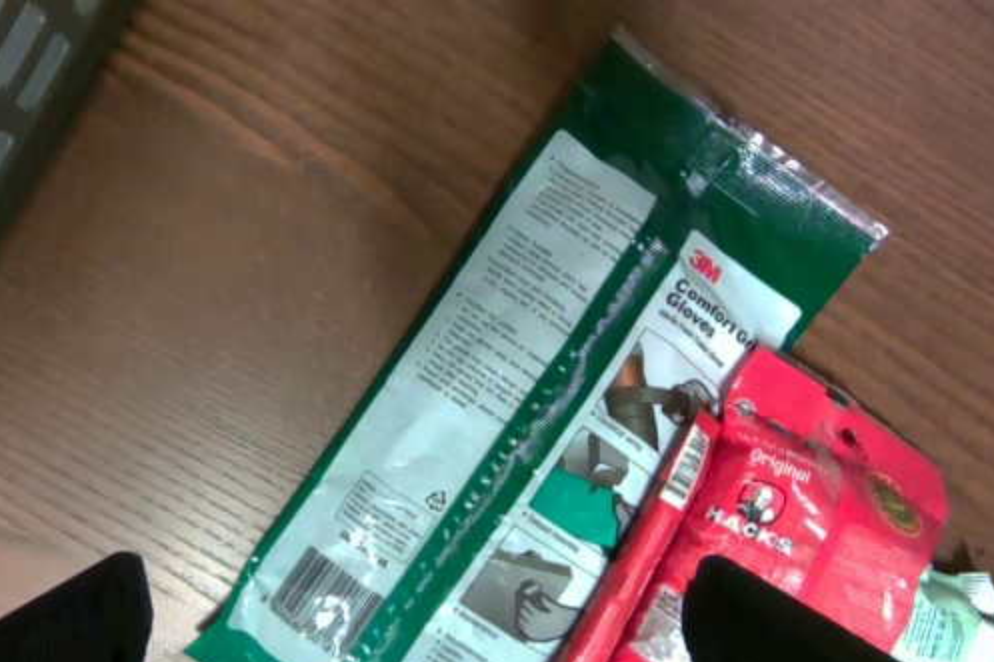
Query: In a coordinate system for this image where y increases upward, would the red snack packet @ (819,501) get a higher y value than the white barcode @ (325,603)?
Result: yes
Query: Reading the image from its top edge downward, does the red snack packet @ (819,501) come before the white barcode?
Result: yes
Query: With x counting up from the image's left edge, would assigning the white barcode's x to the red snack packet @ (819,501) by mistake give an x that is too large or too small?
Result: too small
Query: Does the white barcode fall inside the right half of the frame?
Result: no
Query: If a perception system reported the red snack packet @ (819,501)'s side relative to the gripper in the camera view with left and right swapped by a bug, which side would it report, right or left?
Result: left
